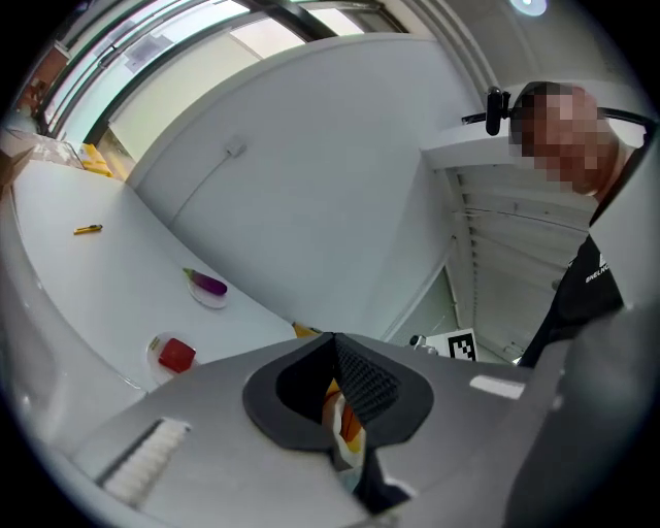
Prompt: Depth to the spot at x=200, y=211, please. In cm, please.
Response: 61.8 cm.

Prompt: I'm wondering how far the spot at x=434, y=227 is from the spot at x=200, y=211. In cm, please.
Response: 184.4 cm.

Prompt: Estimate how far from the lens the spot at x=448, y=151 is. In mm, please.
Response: 855 mm.

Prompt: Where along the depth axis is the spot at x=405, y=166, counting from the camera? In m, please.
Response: 1.028 m.

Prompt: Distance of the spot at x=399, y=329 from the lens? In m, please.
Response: 1.854 m.

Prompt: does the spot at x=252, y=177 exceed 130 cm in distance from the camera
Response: No.

